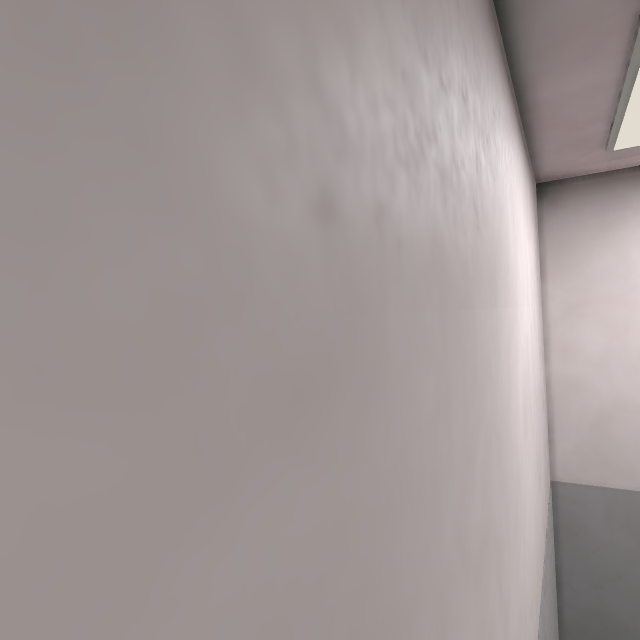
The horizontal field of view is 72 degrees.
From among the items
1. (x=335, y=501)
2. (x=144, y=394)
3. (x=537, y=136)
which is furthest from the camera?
(x=537, y=136)

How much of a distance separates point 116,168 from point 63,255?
0.111ft

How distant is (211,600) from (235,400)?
73 mm

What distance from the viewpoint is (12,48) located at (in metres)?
0.11

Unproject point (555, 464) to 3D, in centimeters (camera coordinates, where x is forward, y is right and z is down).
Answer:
(263.8, 142.0, 87.2)

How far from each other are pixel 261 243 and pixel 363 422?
147 millimetres

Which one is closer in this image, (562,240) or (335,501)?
(335,501)

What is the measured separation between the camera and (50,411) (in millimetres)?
115

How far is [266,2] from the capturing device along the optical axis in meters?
0.21

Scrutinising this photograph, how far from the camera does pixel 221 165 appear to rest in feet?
0.58

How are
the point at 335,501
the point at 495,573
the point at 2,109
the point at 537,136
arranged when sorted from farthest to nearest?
the point at 537,136 > the point at 495,573 > the point at 335,501 > the point at 2,109

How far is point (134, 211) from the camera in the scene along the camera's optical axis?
140 mm

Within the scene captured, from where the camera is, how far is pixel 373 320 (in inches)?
12.25

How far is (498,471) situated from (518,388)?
0.45 meters

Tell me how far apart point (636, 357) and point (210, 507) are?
2.89 meters

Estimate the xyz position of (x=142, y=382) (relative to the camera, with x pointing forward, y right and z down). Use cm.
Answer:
(14.0, -5.7, 2.0)

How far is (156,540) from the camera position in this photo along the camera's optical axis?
14.2 centimetres

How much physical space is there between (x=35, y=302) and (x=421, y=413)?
34.6cm

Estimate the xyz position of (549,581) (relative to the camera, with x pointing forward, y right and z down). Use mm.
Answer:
(2037, 1069, 1218)

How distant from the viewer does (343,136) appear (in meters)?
0.28

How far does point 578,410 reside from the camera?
2571 mm

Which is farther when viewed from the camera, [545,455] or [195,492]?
[545,455]

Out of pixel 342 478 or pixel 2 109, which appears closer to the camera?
pixel 2 109
